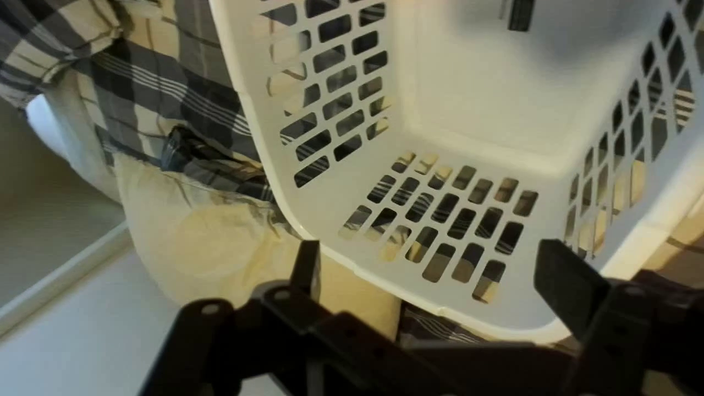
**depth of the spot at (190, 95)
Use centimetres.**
Approximately 86.7 cm.

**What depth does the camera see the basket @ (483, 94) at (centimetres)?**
It's roughly 53.1 cm from the lens.

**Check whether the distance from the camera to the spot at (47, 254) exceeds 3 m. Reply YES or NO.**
NO.

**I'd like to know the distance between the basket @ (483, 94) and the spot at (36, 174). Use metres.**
Best guess: 1.688 m.

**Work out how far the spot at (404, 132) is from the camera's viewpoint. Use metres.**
0.616 m, roughly.

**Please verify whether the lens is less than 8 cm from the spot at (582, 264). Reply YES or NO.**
NO.

